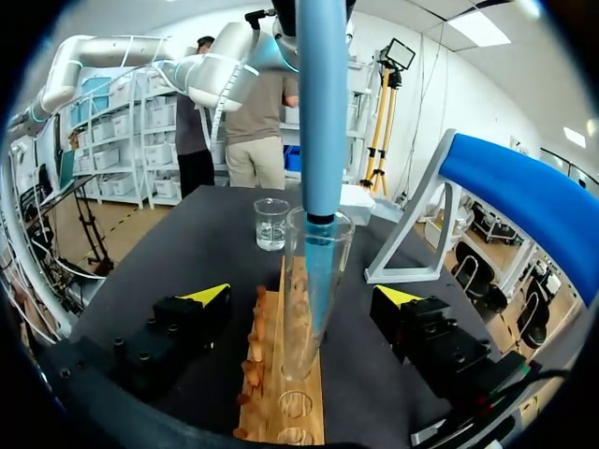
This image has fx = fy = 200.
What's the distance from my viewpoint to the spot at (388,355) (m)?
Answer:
0.190
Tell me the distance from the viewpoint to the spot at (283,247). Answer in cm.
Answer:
38.0
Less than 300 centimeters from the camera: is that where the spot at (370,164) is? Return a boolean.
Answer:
True
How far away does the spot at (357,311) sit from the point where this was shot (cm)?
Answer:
26.0
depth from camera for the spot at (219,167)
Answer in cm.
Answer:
172.2
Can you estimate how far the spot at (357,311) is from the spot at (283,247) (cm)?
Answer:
18.7
